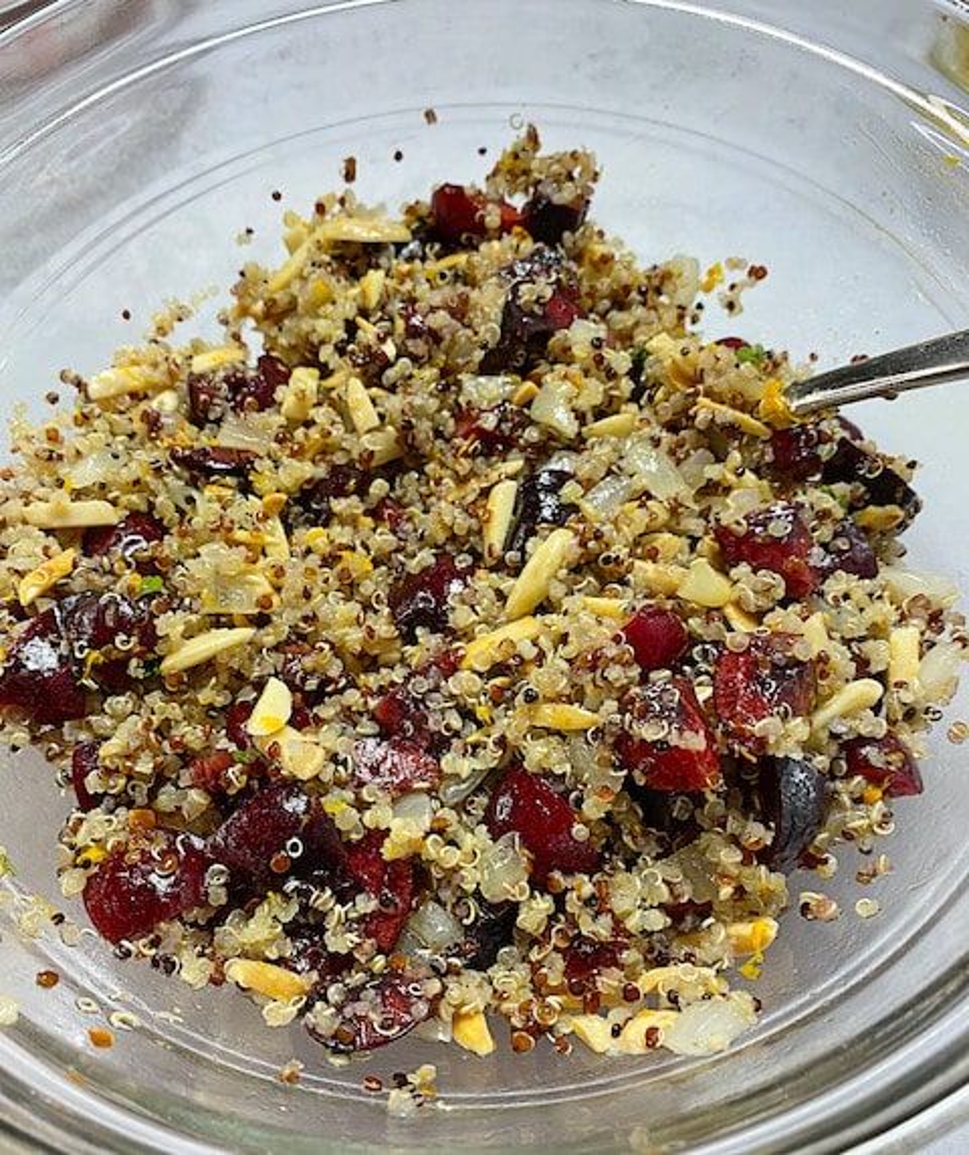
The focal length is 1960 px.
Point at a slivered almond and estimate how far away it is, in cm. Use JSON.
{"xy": [204, 649], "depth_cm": 30.0}
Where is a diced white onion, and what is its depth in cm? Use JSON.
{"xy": [709, 1024], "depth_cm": 28.4}
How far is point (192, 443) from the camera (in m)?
0.327
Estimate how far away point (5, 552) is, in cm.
31.9
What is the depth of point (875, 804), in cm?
29.6
